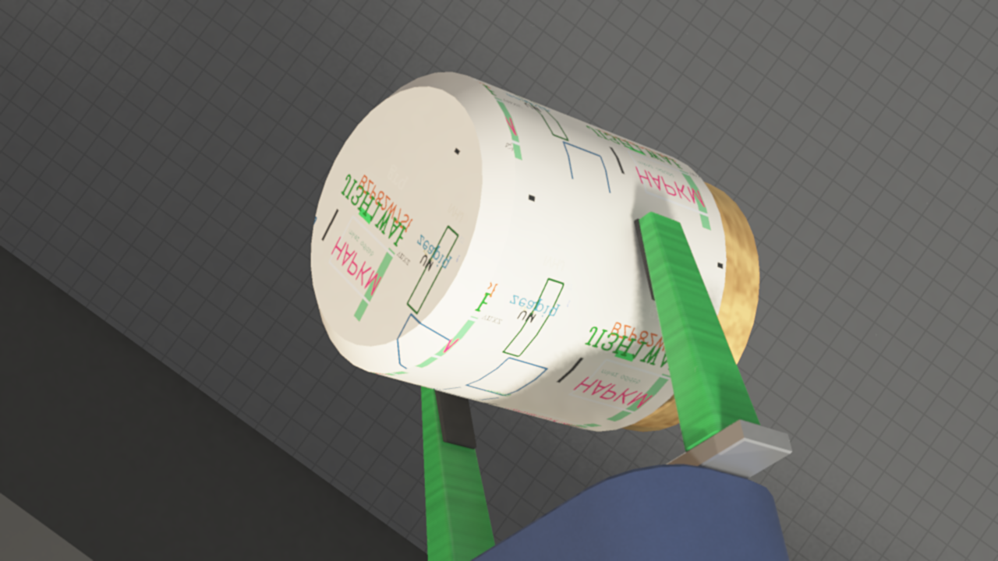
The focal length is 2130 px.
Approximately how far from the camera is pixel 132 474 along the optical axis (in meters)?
0.856

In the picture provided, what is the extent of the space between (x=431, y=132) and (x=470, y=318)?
5.5 centimetres

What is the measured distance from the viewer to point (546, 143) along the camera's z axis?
563mm

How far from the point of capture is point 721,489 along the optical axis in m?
0.526

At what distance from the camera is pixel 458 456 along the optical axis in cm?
61.2

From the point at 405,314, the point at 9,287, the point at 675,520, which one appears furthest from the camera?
the point at 9,287

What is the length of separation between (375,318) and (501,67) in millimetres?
978

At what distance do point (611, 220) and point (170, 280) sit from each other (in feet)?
3.242

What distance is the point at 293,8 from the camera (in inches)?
60.42

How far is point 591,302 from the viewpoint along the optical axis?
1.859ft

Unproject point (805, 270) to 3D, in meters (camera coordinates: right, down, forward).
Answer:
(0.219, -0.007, 1.522)

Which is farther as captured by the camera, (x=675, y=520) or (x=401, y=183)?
(x=401, y=183)

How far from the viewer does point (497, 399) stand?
23.18 inches

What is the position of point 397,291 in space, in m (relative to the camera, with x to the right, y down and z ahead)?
(-0.027, 0.003, 0.564)

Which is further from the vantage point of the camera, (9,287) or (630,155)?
(9,287)

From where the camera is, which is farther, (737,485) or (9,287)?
(9,287)

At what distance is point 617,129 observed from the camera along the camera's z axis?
60.20 inches

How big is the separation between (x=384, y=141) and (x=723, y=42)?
0.977 m

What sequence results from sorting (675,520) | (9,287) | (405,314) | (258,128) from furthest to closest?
1. (258,128)
2. (9,287)
3. (405,314)
4. (675,520)

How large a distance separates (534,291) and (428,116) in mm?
58

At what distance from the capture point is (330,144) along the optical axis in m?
1.528

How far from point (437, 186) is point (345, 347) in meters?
0.053

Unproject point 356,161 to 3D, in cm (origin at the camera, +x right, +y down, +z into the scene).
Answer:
(-4.0, -3.3, 59.3)
